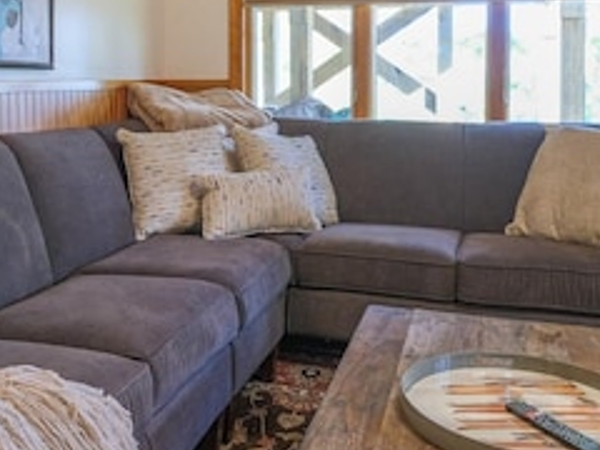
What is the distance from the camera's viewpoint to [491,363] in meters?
1.78

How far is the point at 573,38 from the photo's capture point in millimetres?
4016

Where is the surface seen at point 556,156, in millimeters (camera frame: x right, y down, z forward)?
(935, -251, 3402)

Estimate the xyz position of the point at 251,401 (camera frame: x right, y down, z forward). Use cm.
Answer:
(-16, 58, 282)

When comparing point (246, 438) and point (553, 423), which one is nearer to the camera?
point (553, 423)

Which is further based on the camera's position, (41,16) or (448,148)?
(448,148)

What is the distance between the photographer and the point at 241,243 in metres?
2.92

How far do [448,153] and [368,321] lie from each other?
1699 mm

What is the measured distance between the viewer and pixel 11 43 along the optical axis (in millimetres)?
2863

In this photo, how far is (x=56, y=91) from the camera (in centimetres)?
323

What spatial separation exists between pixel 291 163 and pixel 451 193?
27.2 inches

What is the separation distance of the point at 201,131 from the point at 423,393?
1.94 meters

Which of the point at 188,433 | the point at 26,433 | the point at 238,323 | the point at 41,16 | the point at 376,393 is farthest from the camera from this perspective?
the point at 41,16

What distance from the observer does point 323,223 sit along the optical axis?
3502 millimetres

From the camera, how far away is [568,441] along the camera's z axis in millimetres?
1373

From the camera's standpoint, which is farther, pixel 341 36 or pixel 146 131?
pixel 341 36

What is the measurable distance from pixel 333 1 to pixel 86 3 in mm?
1219

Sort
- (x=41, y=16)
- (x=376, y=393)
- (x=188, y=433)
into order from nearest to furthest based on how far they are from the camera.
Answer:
(x=376, y=393) → (x=188, y=433) → (x=41, y=16)

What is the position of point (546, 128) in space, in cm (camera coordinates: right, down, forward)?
(95, -38, 362)

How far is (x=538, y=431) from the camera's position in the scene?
1.43 m

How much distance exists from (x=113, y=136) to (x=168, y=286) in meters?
1.10

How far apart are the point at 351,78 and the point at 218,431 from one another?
2269 millimetres

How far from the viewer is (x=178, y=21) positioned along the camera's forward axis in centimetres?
427
